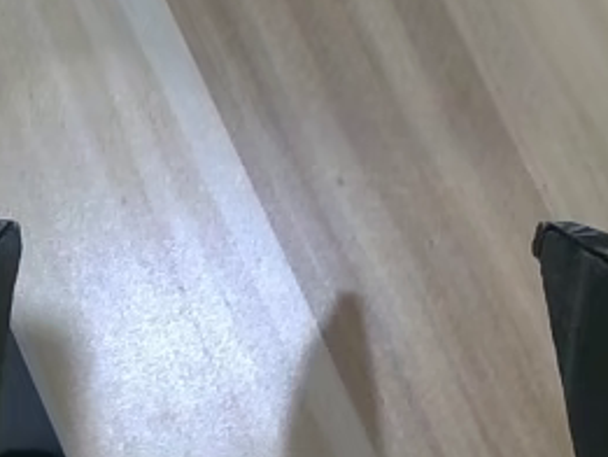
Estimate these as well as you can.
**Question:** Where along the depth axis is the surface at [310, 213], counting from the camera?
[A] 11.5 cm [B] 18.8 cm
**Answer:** B

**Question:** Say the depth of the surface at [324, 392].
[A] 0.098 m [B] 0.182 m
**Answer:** B

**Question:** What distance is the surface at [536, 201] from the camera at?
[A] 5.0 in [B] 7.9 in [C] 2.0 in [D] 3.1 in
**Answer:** B

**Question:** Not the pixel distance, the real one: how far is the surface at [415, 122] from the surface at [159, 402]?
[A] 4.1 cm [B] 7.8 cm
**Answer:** B

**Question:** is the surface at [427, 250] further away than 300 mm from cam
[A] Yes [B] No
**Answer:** B

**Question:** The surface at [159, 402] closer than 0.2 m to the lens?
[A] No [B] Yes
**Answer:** B

